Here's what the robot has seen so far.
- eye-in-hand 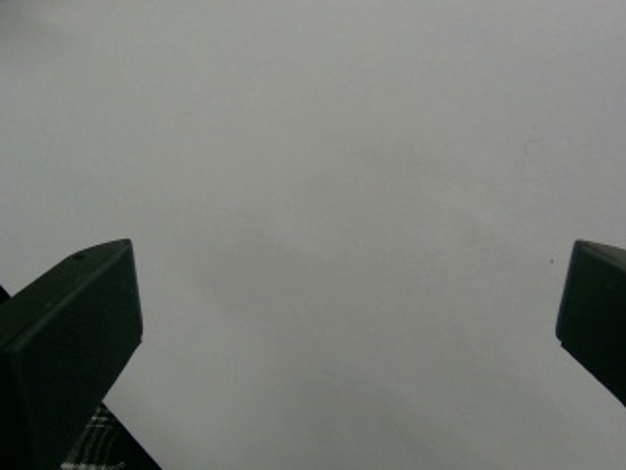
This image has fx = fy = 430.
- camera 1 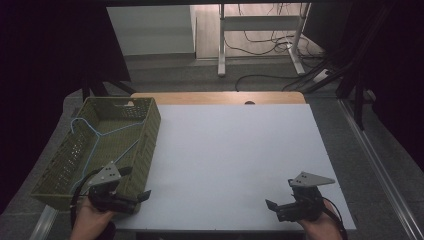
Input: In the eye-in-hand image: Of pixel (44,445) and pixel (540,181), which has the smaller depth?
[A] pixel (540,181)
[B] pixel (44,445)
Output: [B] pixel (44,445)
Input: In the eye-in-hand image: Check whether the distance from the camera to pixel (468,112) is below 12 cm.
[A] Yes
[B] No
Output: [B] No
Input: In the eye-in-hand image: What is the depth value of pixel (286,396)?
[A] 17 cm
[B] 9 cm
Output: [A] 17 cm
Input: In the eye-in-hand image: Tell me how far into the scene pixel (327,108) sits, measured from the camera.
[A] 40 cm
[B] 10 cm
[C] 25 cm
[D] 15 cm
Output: [C] 25 cm
